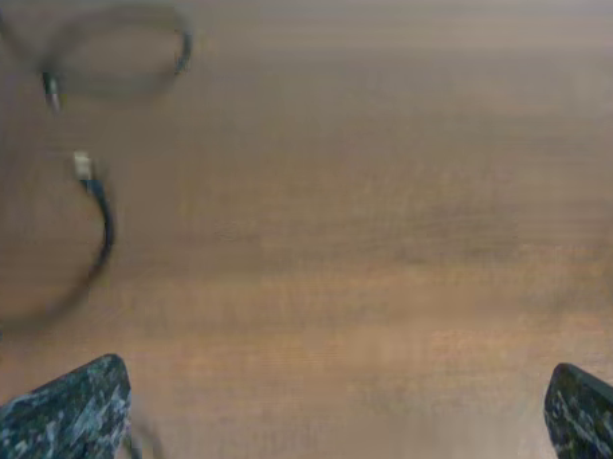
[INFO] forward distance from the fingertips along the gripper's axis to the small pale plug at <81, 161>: 31.2 centimetres.
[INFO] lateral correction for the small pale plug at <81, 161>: Left.
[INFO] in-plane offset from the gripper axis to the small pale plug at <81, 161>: Left 24.4 centimetres; down 4.6 centimetres.
